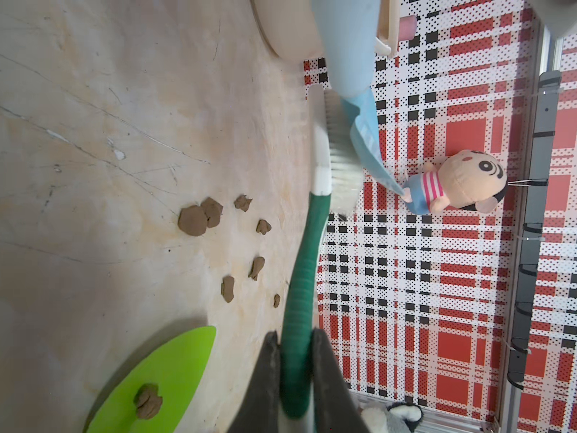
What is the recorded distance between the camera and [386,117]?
1.840 feet

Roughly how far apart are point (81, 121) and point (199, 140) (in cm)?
9.9

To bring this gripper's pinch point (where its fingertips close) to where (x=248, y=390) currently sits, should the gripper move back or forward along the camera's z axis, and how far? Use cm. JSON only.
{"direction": "back", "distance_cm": 2.7}

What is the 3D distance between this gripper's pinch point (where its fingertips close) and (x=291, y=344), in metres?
0.018

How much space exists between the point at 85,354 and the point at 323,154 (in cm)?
17.5

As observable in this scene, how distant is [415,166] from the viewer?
558 mm

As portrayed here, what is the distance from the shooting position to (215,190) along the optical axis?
257mm

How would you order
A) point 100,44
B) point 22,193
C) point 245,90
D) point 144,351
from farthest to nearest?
point 245,90 > point 144,351 > point 100,44 > point 22,193

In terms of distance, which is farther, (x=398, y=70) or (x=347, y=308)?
(x=347, y=308)

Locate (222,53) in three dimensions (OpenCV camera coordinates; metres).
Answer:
(-0.072, -0.167, 0.266)

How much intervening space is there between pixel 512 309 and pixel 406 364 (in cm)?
28.9

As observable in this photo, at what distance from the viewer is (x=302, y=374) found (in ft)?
0.252

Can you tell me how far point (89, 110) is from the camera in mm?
147

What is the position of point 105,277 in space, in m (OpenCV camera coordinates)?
(-0.116, 0.036, 0.156)

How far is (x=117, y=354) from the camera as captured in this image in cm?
16.4

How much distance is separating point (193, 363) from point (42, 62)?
214 mm

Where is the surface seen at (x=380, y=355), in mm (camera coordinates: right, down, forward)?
(262, 367, 686)

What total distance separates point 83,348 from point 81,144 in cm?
11.1

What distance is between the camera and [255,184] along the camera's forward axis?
338mm

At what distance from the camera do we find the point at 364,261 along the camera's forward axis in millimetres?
658

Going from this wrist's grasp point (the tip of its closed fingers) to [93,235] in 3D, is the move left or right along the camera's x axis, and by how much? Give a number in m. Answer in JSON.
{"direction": "left", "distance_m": 0.121}

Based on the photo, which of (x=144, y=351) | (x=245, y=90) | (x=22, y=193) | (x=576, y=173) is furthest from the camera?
(x=576, y=173)

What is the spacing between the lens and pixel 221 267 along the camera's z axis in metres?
0.265

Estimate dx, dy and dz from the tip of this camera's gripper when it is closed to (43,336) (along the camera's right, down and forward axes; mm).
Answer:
(-129, 8, 33)

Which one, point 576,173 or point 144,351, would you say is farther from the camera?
point 576,173

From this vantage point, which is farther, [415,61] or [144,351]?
[415,61]

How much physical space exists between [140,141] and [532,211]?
647mm
